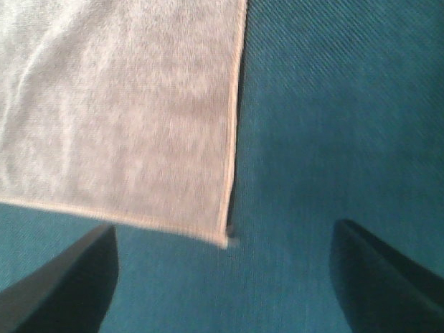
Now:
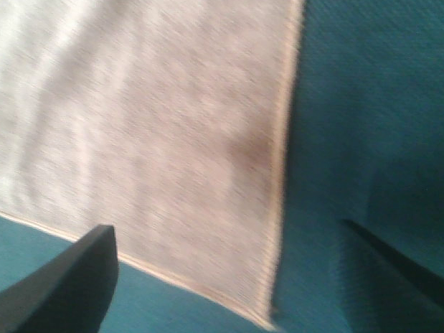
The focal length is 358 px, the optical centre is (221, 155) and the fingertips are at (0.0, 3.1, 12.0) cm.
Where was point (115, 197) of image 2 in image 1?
[95, 161]
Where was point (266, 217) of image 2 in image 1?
[225, 157]
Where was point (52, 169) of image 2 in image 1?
[35, 144]
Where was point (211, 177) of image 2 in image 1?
[181, 131]
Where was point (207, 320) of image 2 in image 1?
[175, 253]
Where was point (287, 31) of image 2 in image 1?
[239, 18]
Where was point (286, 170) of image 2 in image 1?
[239, 118]
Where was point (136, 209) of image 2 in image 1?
[114, 169]
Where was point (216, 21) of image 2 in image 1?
[187, 12]
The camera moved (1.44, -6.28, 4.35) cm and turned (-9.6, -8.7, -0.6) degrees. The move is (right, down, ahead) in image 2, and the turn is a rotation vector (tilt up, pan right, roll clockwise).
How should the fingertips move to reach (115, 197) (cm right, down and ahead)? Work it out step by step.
Match in image 1: (95, 161)
Lens distortion: small
With the camera's turn undone = (95, 161) rotated by (9.6, 8.7, 0.6) degrees = (153, 100)
Parallax in y = 100 - 197 = -97 px
Pixels from centre = 100 - 155 = -55 px
Depth = (focal length * move down - pixels from centre * move ahead) / parallax = (358 * (-6.28) - (-55) * 4.35) / (-97) = (-2248.24 - (-239.25)) / (-97) = -2008.99 / (-97) = 20.7 cm
Right of the camera = (x - centre x) * depth / focal length = (115 - 221) * 20.7 / 358 = -6.1 cm
Down from the camera = (y - centre y) * depth / focal length = (197 - 155) * 20.7 / 358 = 2.4 cm
Offset = (right, down, depth) - fingertips = (-6.1, 2.4, 20.7) - (0.0, 3.1, 12.0) = (-6.1, -0.7, 8.7) cm
Between the fingers? no
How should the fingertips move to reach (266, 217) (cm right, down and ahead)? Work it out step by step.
Match in image 1: (225, 157)
Lens distortion: small
With the camera's turn undone = (225, 157) rotated by (9.6, 8.7, 0.6) degrees = (281, 96)
Parallax in y = 96 - 217 = -121 px
Pixels from centre = 96 - 155 = -59 px
Depth = (focal length * move down - pixels from centre * move ahead) / parallax = (358 * (-6.28) - (-59) * 4.35) / (-121) = (-2248.24 - (-256.65)) / (-121) = -1991.59 / (-121) = 16.5 cm
Right of the camera = (x - centre x) * depth / focal length = (266 - 221) * 16.5 / 358 = 2.1 cm
Down from the camera = (y - centre y) * depth / focal length = (217 - 155) * 16.5 / 358 = 2.9 cm
Offset = (right, down, depth) - fingertips = (2.1, 2.9, 16.5) - (0.0, 3.1, 12.0) = (2.1, -0.2, 4.5) cm
Between the fingers? no
